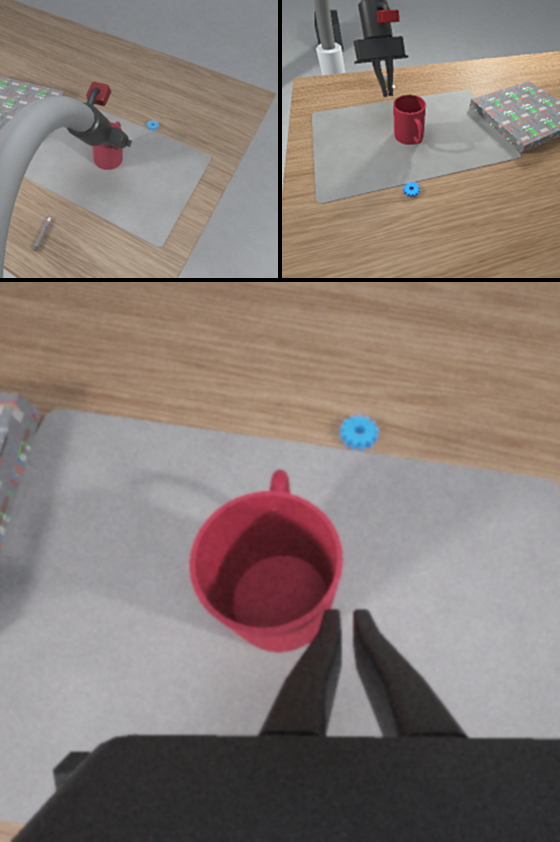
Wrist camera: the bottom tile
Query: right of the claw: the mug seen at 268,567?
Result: no
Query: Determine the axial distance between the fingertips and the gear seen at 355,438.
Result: around 7.4 inches
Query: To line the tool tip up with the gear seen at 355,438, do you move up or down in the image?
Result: up
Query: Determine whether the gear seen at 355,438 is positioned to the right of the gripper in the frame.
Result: yes
